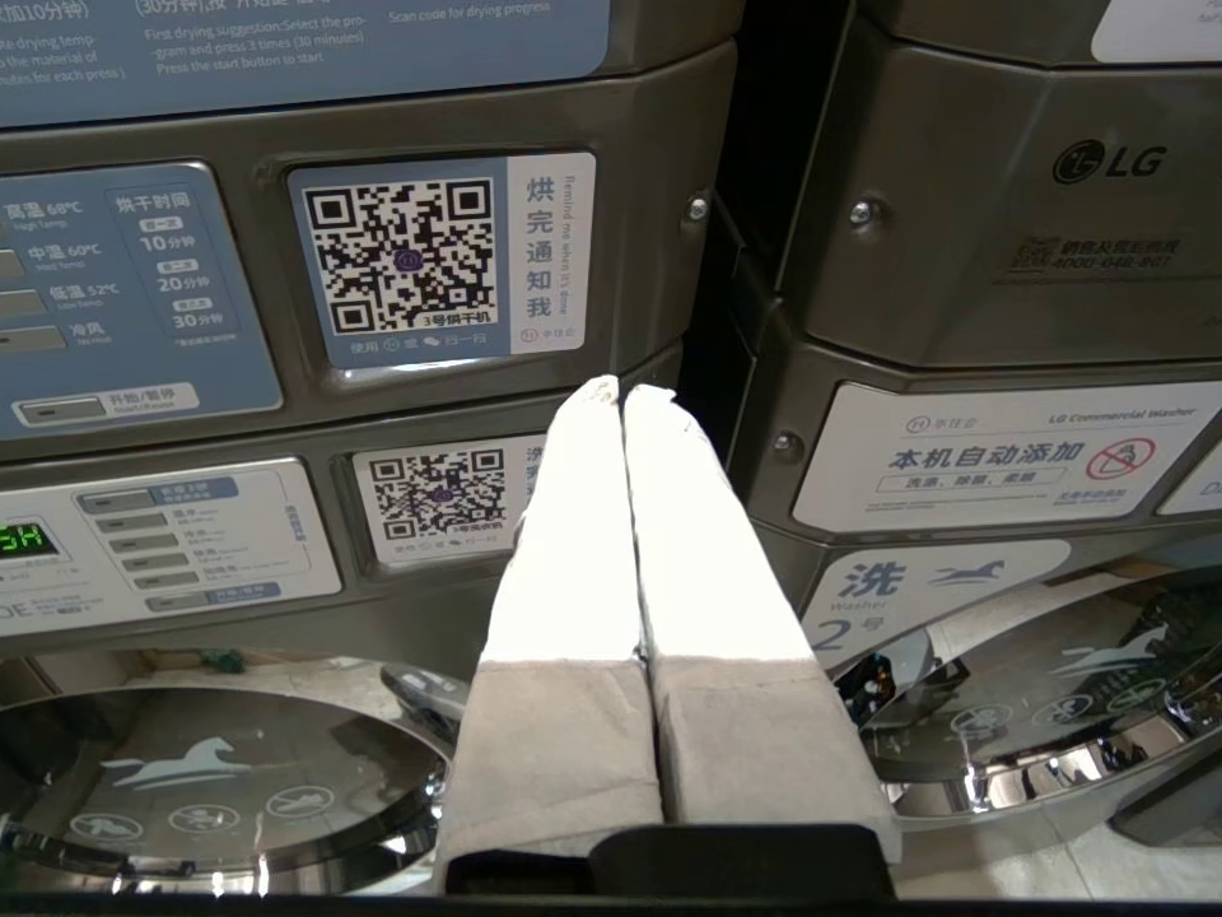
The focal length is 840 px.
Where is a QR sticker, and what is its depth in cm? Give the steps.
Location: (405, 237)
Edge pixels: (317, 262), (495, 250)
Apparent span = sqrt((495 - 317)^2 + (262 - 250)^2) = 178 px
True span ≈ 6.1 cm
Distance from the camera = focal length * true span / apparent span = 840 * 6.1 / 178 = 28.8 cm
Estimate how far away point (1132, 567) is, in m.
0.55
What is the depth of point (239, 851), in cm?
72.9
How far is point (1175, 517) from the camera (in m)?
0.48
